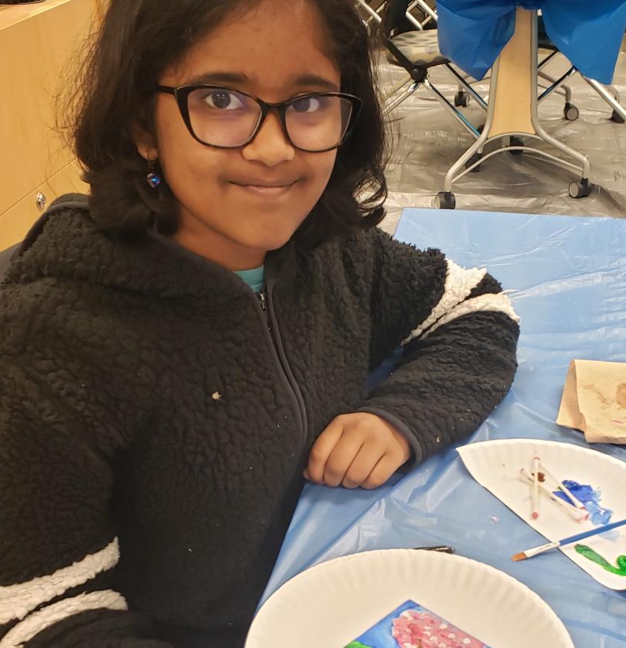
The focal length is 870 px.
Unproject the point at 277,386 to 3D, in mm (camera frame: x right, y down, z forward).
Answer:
(-35, 62, 857)

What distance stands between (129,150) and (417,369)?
0.40 m

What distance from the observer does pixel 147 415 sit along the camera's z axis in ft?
2.57

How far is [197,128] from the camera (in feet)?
2.43

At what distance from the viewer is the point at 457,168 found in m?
3.15

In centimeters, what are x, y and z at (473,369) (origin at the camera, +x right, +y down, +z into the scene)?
(18, 5, 97)

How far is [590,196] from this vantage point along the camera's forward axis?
3.17m

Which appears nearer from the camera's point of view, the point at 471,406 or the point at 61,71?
the point at 471,406

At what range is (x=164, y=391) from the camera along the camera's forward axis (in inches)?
30.8

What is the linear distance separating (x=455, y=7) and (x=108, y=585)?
2686 millimetres

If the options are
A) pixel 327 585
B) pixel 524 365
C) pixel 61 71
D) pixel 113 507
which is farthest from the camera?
pixel 61 71

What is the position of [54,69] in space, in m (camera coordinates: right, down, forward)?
(-0.48, -0.48, 1.66)

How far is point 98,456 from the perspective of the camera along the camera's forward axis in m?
0.75

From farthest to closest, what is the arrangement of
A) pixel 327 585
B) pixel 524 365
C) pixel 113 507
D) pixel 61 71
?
1. pixel 61 71
2. pixel 524 365
3. pixel 113 507
4. pixel 327 585

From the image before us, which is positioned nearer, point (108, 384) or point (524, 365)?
point (108, 384)

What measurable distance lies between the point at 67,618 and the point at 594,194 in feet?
9.42

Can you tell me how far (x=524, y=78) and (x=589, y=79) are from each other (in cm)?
24

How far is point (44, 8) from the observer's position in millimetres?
1659

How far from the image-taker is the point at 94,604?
2.31 feet

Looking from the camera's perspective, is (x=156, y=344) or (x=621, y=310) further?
(x=621, y=310)

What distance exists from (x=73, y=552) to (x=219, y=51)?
43cm

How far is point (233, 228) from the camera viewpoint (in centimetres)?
80

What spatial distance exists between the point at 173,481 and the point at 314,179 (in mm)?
315
